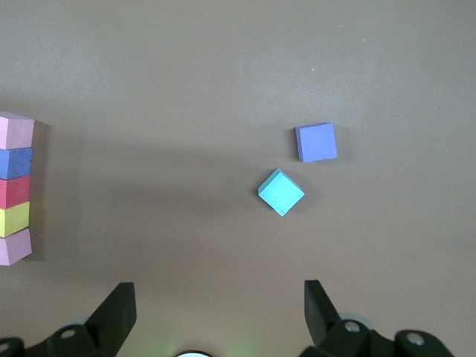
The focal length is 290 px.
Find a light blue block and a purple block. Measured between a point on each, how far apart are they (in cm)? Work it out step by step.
Light blue block: at (278, 191), depth ≈ 52.4 cm
Purple block: at (316, 137), depth ≈ 49.9 cm
Offset across the image ≈ 11.3 cm
Depth offset = 52.4 − 49.9 = 2.5 cm
Total distance = √(offset across the image² + depth offset²) = √(11.3² + 2.5²) = 11.6 cm
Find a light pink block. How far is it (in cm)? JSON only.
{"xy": [15, 247], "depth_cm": 59.9}
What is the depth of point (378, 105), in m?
0.537
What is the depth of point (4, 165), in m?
0.542
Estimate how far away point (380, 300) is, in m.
0.611
